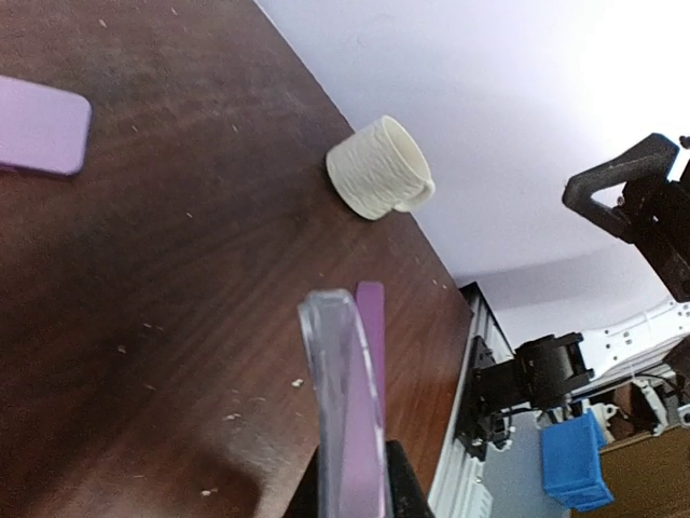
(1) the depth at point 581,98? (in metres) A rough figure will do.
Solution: That's 0.44 m.
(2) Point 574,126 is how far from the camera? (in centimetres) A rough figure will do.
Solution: It's roughly 46 cm from the lens.
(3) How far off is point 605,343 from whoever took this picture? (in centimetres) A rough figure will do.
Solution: It's roughly 36 cm from the lens.
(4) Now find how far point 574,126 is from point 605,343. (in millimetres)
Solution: They're about 325 mm apart.
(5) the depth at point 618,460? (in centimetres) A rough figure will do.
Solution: Roughly 193 cm.
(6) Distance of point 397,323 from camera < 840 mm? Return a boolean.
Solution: true
